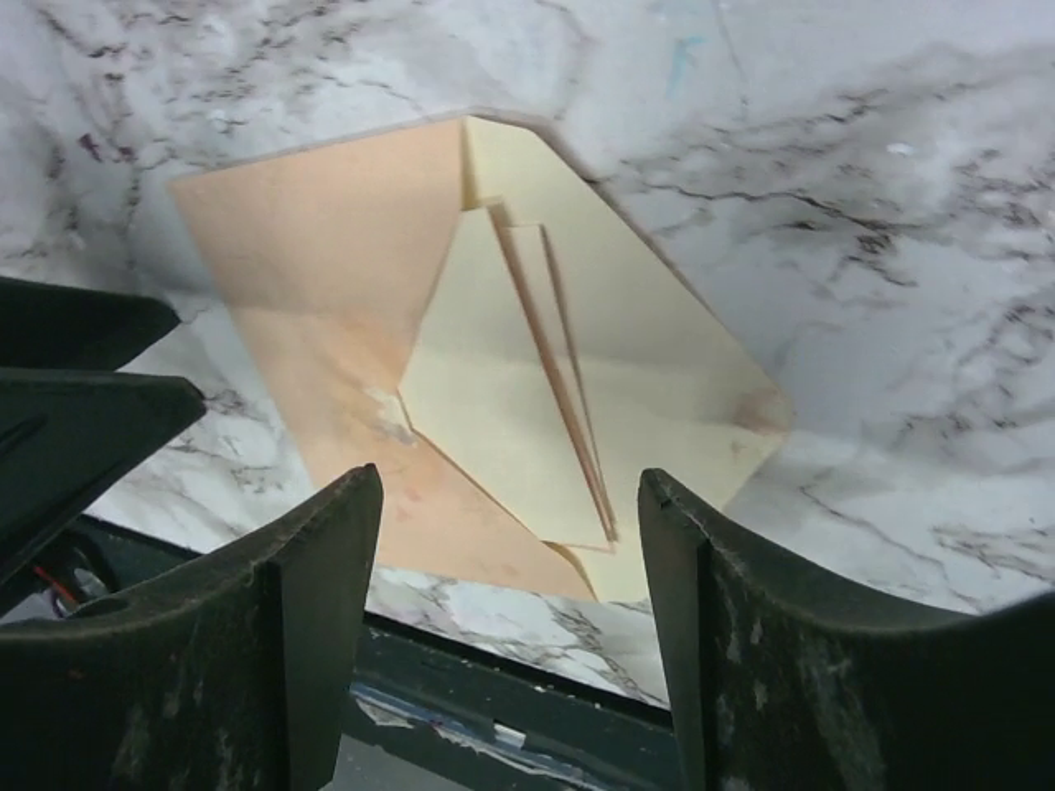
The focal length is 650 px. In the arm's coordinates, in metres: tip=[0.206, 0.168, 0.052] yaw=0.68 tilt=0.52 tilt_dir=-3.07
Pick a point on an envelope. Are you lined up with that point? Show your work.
Envelope: pixel (452, 317)
Where the gripper would land: (575, 394)
Offset right in the image ≈ -0.037 m
Offset up in the image ≈ 0.017 m
Image right, in the arm's axes = (cos(yaw), sin(yaw)) = (cos(0.68), sin(0.68)) = (0.778, 0.629)
Image up, in the arm's axes = (-sin(yaw), cos(yaw)) = (-0.629, 0.778)
Move = offset right · image right + offset up · image up = -0.037 · (0.778, 0.629) + 0.017 · (-0.629, 0.778) = (-0.039, -0.010) m
Target = tip + move = (0.206, 0.168) + (-0.039, -0.010) = (0.167, 0.158) m
Distance to move = √((-0.039)² + (-0.010)²) = 0.040 m
Lined up (within 0.02 m)? 0.040 ≥ 0.02, so no
